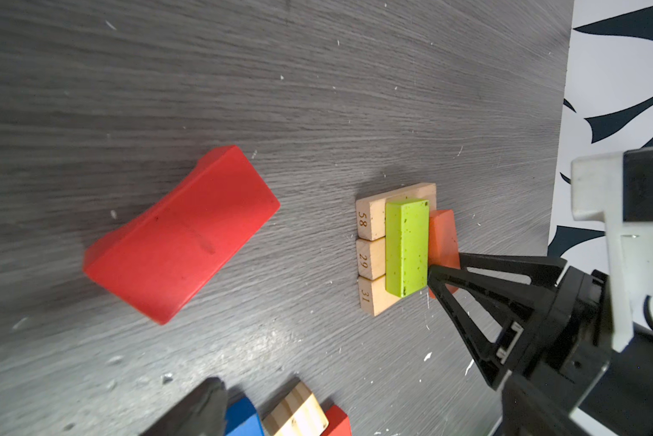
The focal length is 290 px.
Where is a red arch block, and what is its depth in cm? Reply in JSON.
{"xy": [152, 261], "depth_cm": 9.5}
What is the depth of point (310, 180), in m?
0.166
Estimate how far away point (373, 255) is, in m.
0.189
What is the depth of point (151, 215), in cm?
9.4
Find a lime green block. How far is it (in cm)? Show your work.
Position in the image: (408, 215)
Edges: (407, 200), (407, 295)
Span in pixels = 295 - 200 = 95 px
Physical span ≈ 6.0 cm
Depth = focal length · physical span / span in pixels = 290 · 6.0 / 95 = 18.3 cm
